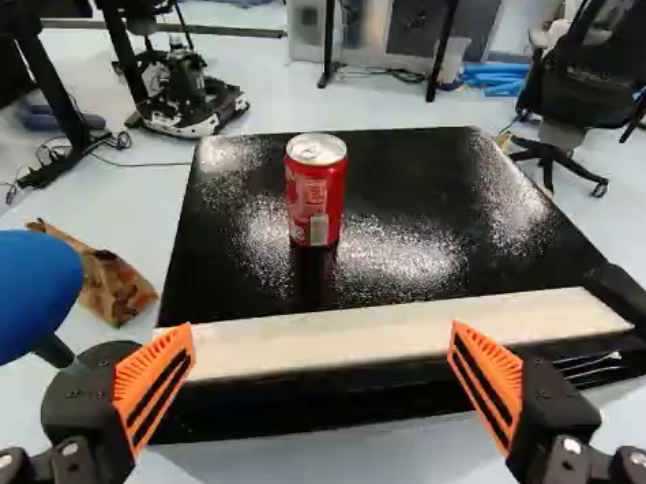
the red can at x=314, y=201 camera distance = 12.0 inches
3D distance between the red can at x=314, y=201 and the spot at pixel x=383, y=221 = 4.5 inches
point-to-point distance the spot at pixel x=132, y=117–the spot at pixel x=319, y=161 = 93.7 inches
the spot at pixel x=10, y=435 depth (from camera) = 34.2 inches
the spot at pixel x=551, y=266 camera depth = 13.6 inches
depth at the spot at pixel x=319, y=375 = 10.1 inches
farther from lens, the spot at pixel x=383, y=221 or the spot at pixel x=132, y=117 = the spot at pixel x=132, y=117
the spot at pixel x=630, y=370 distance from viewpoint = 11.0 inches
